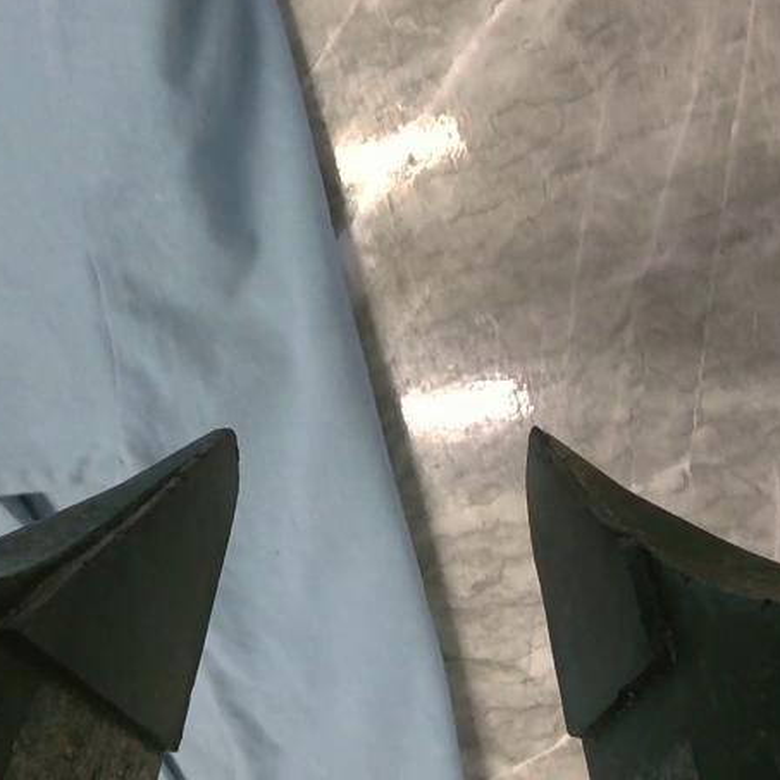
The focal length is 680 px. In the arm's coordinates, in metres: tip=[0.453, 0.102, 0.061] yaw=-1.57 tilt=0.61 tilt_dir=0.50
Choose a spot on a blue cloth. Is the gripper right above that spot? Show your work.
Blue cloth: pixel (88, 264)
Where the gripper would land: (436, 377)
Error right in the image ≈ -0.112 m
Error up in the image ≈ 0.025 m
Image right, in the arm's axes = (cos(yaw), sin(yaw)) = (cos(-1.57), sin(-1.57)) = (0.001, -1.000)
Image up, in the arm's axes = (-sin(yaw), cos(yaw)) = (1.000, 0.001)
Move = error right × image right + error up × image up = -0.112 × (0.001, -1.000) + 0.025 × (1.000, 0.001) = (0.025, 0.112) m
Target = tip + move = (0.453, 0.102) + (0.025, 0.112) = (0.478, 0.214) m
Distance to move = √(0.025² + 0.112²) = 0.115 m
Lined up (within 0.02 m)? 0.115 ≥ 0.02, so no
